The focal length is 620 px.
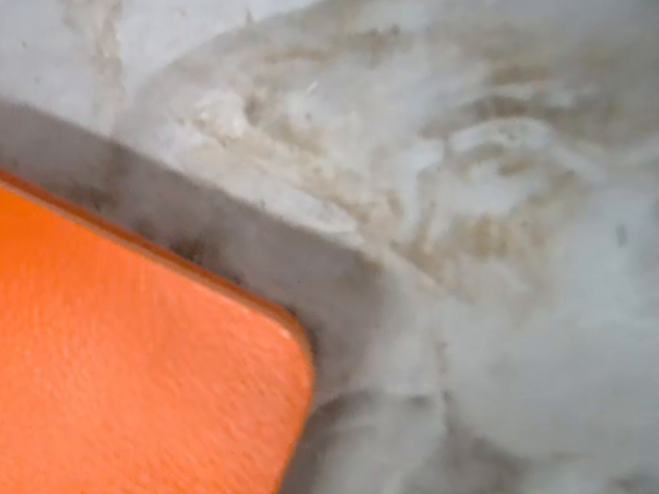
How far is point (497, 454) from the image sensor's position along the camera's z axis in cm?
8.6

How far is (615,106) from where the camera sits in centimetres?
8.5

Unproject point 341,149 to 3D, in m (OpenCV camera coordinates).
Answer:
(0.001, -0.012, 0.090)

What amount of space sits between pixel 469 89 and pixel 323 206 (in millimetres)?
22

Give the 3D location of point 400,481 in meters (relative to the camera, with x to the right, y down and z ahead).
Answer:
(0.009, 0.031, 0.088)

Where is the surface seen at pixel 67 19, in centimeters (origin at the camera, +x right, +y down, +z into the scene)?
(-4.2, -3.4, 9.7)

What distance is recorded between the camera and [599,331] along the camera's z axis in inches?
3.33

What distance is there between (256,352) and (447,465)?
3.1 cm

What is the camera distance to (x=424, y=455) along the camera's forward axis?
0.287 ft

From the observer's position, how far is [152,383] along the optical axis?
0.079 m

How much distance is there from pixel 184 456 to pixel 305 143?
0.144 feet

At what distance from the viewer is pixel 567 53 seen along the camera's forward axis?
8.6 cm

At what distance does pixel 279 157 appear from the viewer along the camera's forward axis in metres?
0.091

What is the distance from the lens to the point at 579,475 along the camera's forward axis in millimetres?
85

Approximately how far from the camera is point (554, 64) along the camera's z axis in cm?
8.6

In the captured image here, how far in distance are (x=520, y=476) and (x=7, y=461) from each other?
72 millimetres

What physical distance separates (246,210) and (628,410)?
54mm
